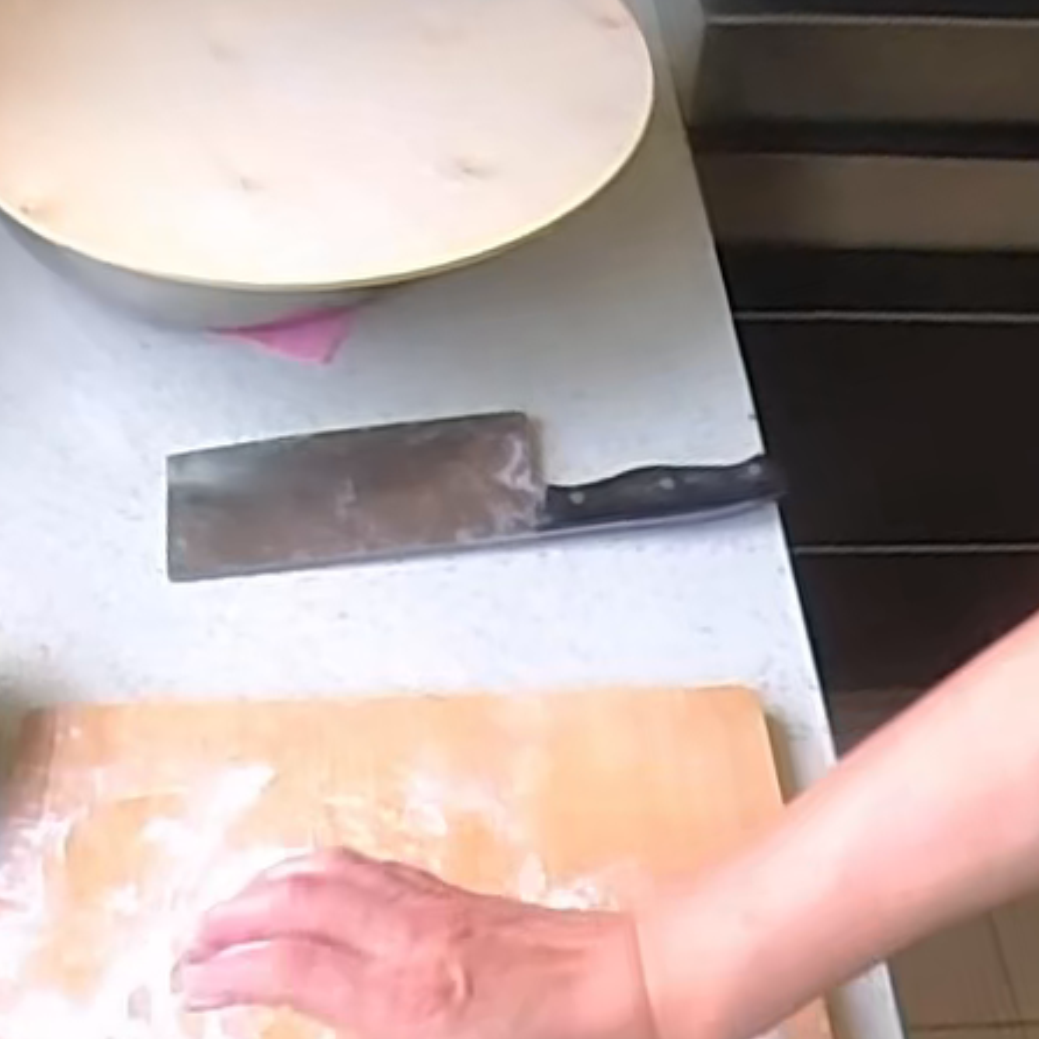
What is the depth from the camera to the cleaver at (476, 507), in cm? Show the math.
Opposite edges: (167, 523), (766, 457)
True span parallel to the image plane ≈ 29.5 cm
Span in pixels = √((766 - 167)² + (523 - 457)²) = 603 px
Focal length ≈ 1430 px
Distance from the camera = focal length × true span / span in pixels = 1430 × 29.5 / 603 = 70.0 cm
